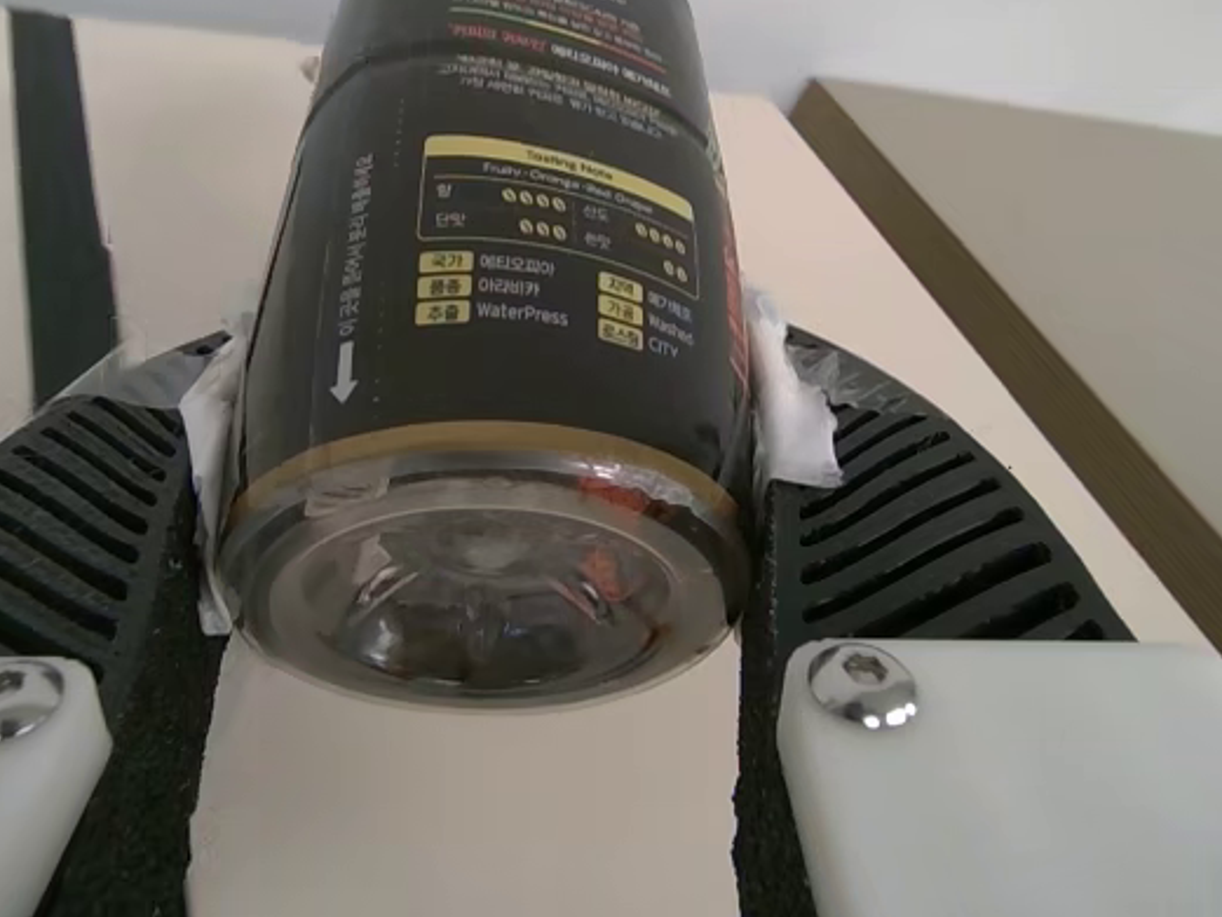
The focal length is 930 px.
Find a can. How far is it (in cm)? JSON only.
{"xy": [493, 416], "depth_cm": 8.4}
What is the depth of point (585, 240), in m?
0.10
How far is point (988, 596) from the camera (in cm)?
7.6
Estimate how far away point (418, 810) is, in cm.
17.3
